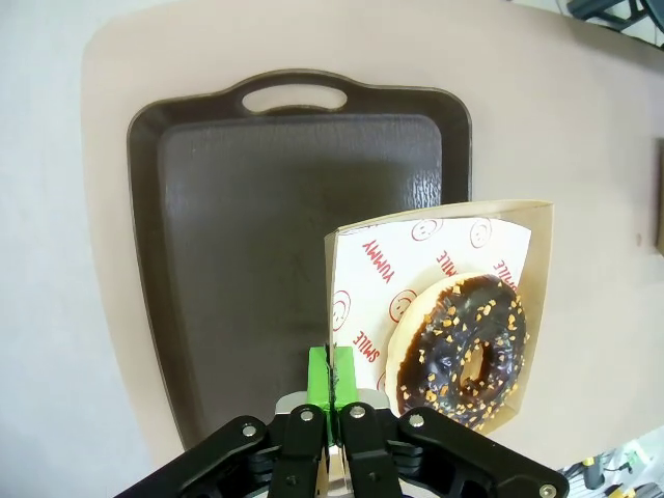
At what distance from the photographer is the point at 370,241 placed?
135 mm

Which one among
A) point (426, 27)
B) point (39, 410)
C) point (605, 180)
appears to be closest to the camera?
point (426, 27)

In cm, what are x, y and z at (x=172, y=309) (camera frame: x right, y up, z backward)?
(-15.1, -5.3, -33.4)

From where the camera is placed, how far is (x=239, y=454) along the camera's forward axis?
8.7 centimetres

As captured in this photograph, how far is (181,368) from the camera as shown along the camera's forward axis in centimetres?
34.8

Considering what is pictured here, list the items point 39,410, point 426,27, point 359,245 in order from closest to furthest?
point 359,245
point 426,27
point 39,410

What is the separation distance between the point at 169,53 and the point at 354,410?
1.062 ft

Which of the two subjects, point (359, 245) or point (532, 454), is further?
point (532, 454)

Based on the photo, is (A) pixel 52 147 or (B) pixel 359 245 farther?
(A) pixel 52 147

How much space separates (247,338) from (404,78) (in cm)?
27.6

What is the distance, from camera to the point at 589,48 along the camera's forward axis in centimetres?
28.2

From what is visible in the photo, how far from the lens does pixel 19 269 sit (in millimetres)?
327

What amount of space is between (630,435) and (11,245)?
0.921m

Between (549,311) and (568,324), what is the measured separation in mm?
36

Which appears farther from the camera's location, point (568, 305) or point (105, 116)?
point (568, 305)

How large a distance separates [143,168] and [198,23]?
0.139 metres

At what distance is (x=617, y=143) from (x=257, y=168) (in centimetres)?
37.3

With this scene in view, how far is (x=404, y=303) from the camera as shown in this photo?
14.7cm

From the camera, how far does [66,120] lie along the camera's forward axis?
29.2 centimetres

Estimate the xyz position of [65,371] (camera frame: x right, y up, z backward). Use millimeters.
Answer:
(-322, -143, -358)

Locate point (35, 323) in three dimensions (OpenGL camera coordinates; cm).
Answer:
(-35.3, -8.2, -34.4)

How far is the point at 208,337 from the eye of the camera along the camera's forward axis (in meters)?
0.344

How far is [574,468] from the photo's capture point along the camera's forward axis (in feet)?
2.011
